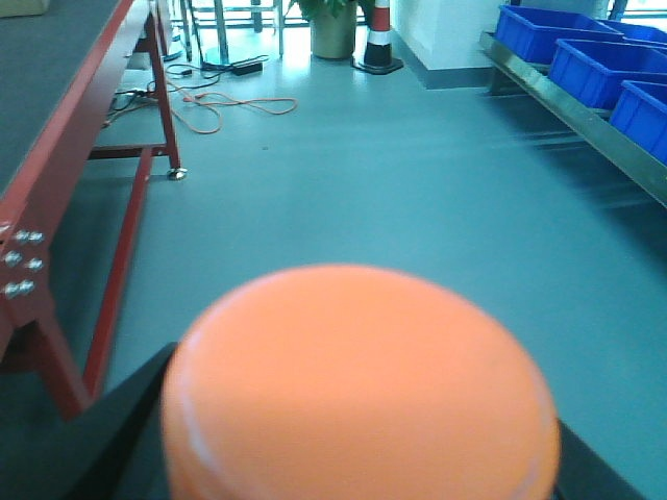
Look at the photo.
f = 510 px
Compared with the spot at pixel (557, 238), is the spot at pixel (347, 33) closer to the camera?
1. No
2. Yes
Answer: 1. No
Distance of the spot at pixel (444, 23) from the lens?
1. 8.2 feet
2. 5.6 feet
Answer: 1. 8.2 feet
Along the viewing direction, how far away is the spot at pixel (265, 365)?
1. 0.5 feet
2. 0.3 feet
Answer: 2. 0.3 feet
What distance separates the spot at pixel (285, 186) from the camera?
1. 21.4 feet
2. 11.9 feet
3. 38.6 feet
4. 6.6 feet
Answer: 4. 6.6 feet
